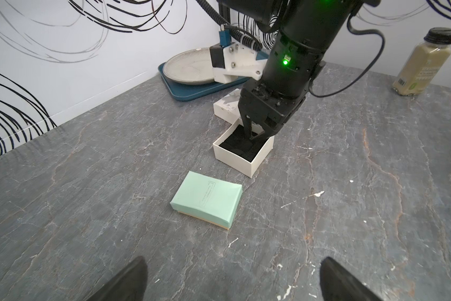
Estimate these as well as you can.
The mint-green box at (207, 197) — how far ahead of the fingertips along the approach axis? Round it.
Around 0.12 metres
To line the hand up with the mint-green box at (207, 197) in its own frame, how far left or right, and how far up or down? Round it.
Left by 0.03 metres, down by 0.05 metres
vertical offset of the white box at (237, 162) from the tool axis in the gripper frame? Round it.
Down by 0.04 metres
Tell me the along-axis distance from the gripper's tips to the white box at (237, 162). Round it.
Around 0.18 metres
